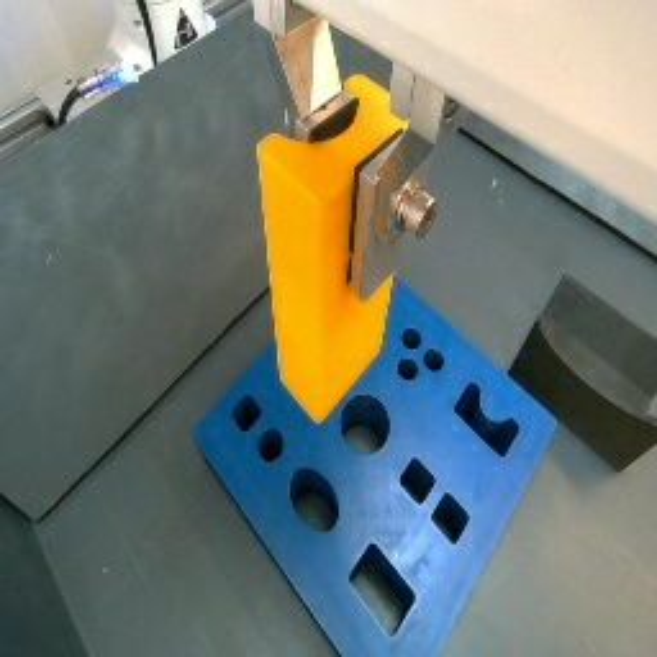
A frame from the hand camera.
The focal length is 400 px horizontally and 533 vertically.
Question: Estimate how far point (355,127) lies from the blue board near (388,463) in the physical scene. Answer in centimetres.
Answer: 24.9 centimetres.

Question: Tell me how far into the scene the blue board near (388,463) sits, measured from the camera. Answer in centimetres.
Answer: 33.5 centimetres.

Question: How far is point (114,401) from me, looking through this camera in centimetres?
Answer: 38.1 centimetres.

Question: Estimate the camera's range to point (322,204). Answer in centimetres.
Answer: 11.1 centimetres.

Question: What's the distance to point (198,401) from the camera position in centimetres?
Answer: 41.8 centimetres.

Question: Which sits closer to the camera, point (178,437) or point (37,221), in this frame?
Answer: Point (37,221).

